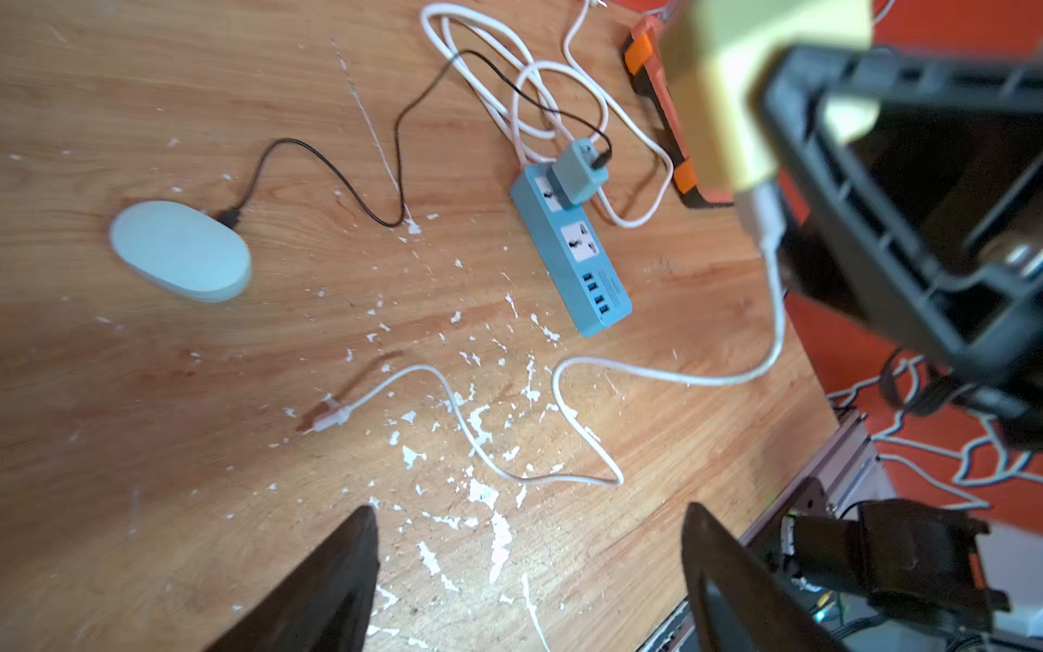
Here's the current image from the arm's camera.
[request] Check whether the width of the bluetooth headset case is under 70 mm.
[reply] Yes.
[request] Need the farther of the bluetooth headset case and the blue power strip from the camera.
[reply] The blue power strip.
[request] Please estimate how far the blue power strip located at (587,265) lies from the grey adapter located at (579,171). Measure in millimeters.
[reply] About 77 mm.
